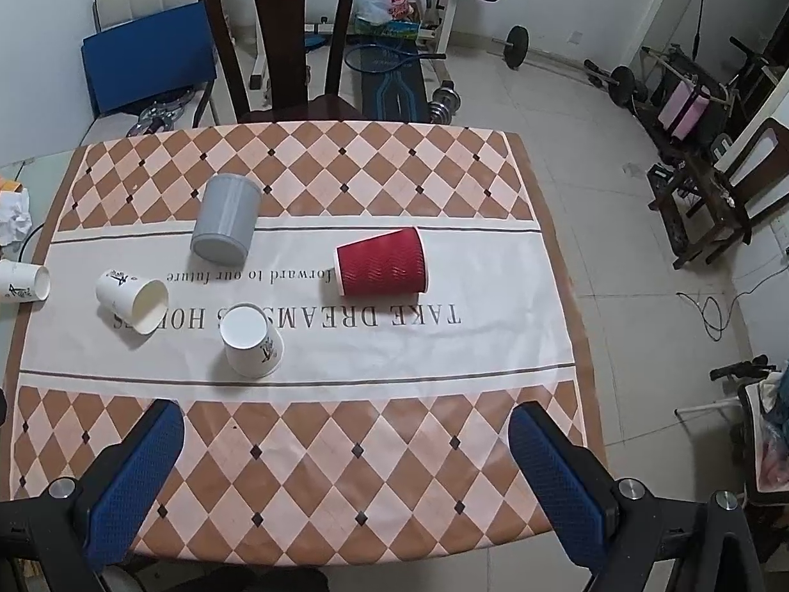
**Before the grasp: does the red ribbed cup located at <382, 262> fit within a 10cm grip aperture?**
yes

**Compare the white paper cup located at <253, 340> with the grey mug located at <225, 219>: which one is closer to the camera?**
the white paper cup

